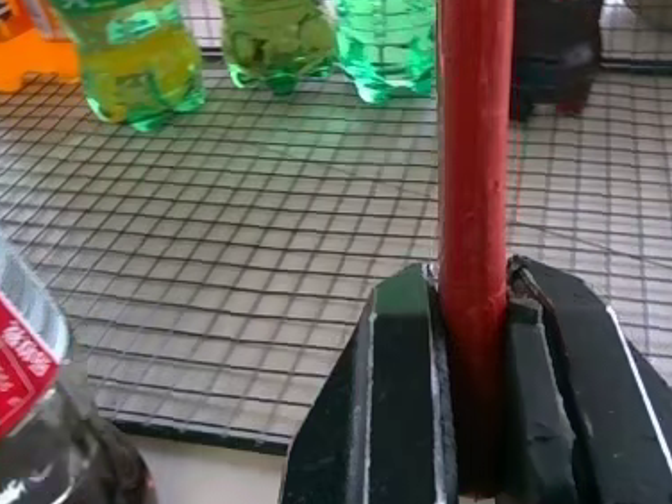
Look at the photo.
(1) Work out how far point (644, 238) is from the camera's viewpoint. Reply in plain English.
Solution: The depth of point (644, 238) is 26 centimeters.
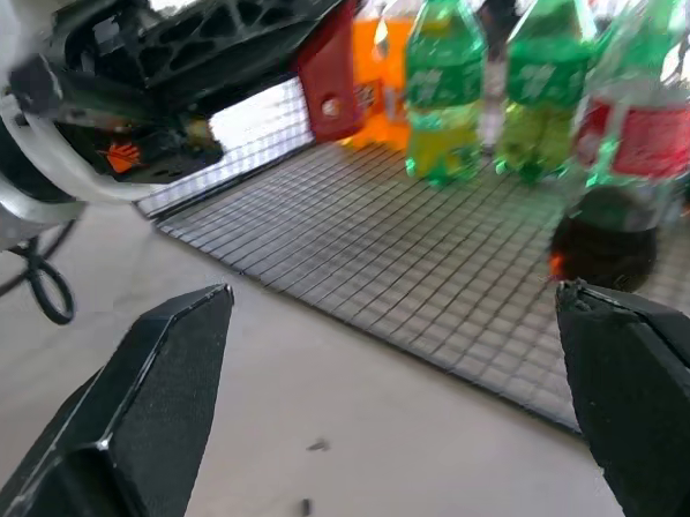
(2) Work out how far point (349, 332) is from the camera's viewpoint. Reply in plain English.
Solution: The depth of point (349, 332) is 24 centimeters.
